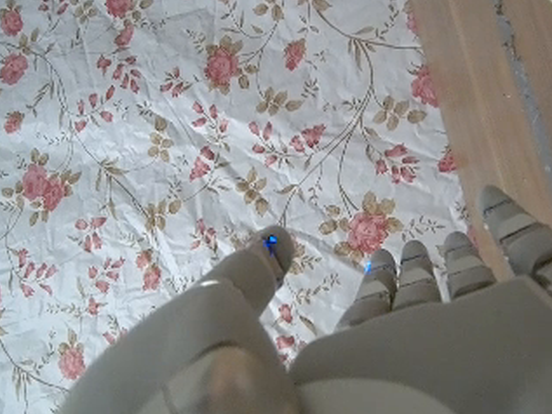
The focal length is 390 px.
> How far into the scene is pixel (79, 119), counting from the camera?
69.2 centimeters.
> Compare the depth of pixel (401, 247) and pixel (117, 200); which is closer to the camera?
Pixel (401, 247).
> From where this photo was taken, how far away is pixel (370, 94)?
54.1 centimeters.
